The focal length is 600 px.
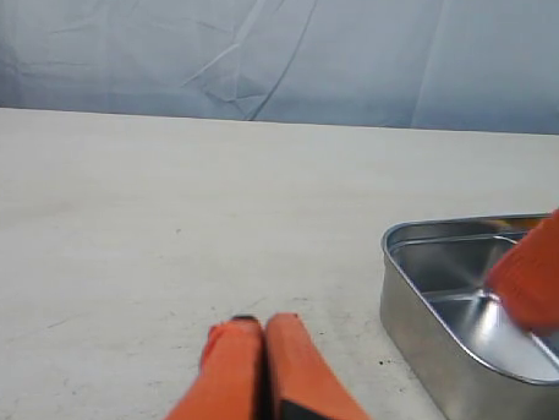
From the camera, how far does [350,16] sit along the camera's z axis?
2.372 feet

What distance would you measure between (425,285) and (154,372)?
0.211 meters

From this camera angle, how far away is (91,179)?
1.775 ft

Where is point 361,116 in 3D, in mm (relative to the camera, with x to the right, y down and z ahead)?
(108, -123, 796)

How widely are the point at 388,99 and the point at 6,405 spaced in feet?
1.978

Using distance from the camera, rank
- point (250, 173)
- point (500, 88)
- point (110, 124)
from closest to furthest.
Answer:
point (250, 173)
point (110, 124)
point (500, 88)

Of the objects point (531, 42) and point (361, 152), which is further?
point (531, 42)

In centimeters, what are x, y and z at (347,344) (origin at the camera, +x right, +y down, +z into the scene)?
(4.5, 8.9, 40.1)

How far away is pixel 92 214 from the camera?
492 mm

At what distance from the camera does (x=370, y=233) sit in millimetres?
528

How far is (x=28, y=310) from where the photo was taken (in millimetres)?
385

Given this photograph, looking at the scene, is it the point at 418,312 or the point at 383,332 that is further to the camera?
the point at 383,332

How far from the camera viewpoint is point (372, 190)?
601 mm

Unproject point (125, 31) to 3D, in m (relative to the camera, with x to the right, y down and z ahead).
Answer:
(-0.177, -0.205, 0.683)

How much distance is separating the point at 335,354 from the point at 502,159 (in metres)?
0.422

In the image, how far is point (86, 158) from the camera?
574 millimetres

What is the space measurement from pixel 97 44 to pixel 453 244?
1.529 feet

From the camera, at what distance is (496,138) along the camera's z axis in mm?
774

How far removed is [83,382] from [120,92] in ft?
1.492

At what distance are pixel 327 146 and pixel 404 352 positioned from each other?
33.2 centimetres

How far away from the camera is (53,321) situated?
0.380 metres

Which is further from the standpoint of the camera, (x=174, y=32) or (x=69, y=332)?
(x=174, y=32)

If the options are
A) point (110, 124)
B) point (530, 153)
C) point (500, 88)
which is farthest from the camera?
point (500, 88)
